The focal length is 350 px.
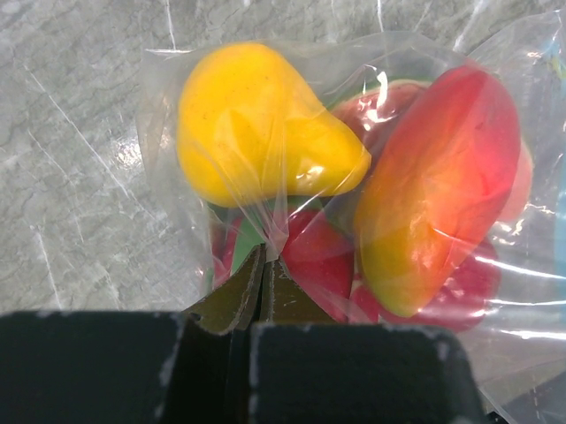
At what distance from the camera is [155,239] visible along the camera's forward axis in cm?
22.2

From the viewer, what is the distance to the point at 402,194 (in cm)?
14.6

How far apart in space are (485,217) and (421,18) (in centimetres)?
13.5

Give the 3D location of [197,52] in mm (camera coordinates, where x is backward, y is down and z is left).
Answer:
(-199, -93, 49)

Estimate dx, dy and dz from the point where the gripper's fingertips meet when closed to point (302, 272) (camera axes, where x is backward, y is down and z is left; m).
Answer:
(-0.011, 0.009, -0.016)

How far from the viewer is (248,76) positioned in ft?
0.476

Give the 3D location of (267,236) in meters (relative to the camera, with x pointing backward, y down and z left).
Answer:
(-0.156, 0.010, 0.006)

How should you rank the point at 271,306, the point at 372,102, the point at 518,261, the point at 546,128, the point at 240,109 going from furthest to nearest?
the point at 518,261
the point at 546,128
the point at 372,102
the point at 240,109
the point at 271,306

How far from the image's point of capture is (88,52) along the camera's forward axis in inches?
7.55

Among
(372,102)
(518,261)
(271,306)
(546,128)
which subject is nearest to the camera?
(271,306)

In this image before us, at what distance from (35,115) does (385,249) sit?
0.204m

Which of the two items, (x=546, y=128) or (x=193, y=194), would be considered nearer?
(x=193, y=194)

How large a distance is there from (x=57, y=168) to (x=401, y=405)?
0.231m

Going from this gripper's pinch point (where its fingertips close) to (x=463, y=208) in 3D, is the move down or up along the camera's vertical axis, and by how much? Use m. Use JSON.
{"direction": "up", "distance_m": 0.020}

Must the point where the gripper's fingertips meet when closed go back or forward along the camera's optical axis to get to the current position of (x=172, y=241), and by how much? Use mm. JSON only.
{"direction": "forward", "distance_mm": 74}

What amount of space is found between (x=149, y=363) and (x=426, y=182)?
0.446 feet

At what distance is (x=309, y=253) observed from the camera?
165 mm

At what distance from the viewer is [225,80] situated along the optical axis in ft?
0.475

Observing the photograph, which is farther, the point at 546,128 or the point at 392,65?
the point at 546,128

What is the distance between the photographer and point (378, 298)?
0.531 feet

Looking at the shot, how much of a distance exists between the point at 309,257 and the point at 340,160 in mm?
48

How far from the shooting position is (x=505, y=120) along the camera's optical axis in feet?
0.500

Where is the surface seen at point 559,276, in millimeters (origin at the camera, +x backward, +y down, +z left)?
(-275, 50, -223)

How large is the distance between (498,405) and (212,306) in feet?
1.099

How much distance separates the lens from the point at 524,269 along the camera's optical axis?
27.4cm

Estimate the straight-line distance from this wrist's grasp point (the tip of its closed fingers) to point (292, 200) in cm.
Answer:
3.0

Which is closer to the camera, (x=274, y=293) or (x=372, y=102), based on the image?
(x=274, y=293)
